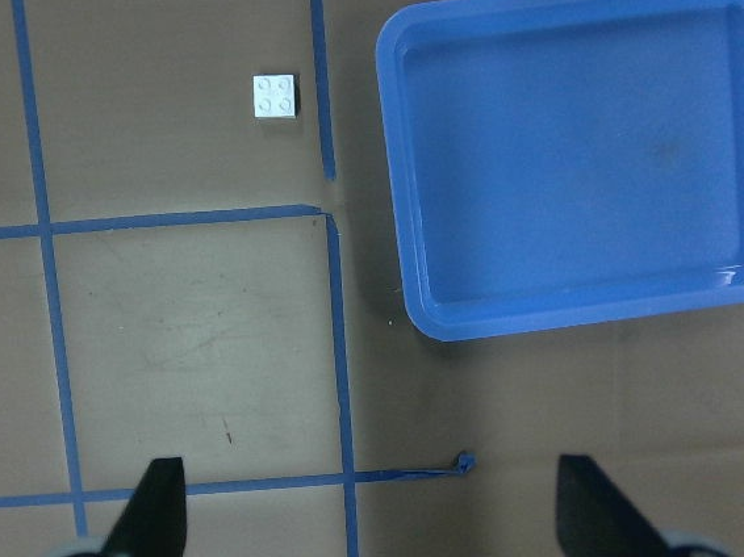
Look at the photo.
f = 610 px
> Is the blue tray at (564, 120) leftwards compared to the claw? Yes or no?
No.
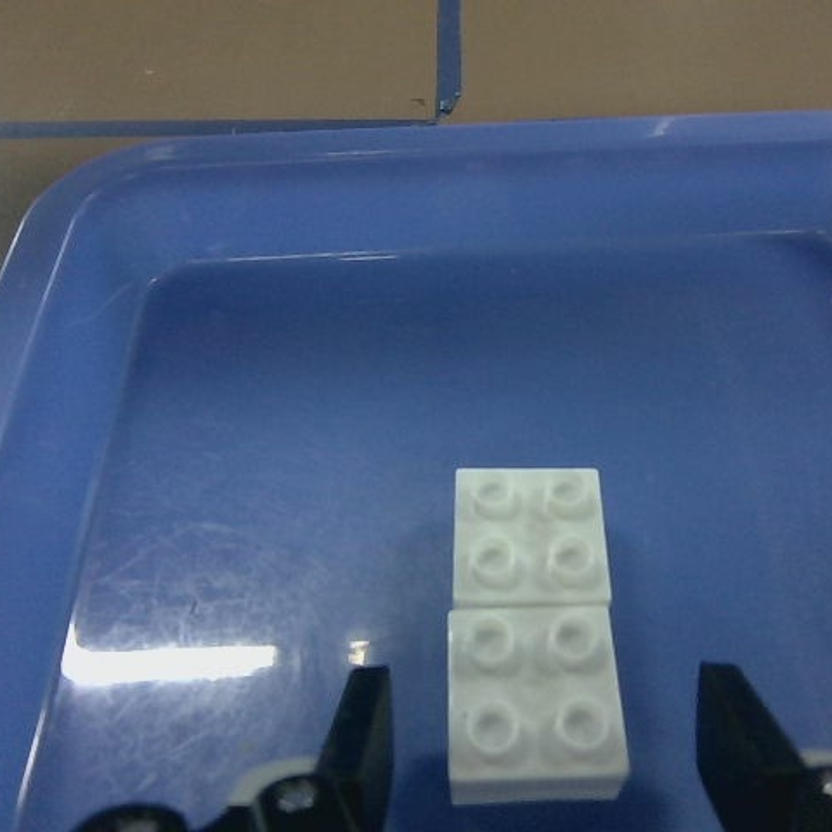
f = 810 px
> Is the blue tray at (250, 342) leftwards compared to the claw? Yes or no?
Yes.
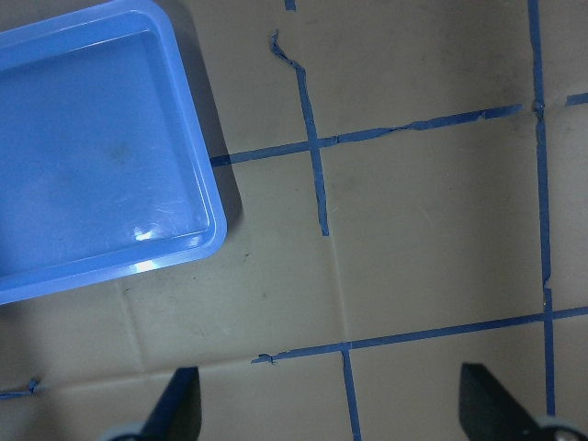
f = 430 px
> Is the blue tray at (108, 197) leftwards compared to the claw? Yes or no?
Yes.
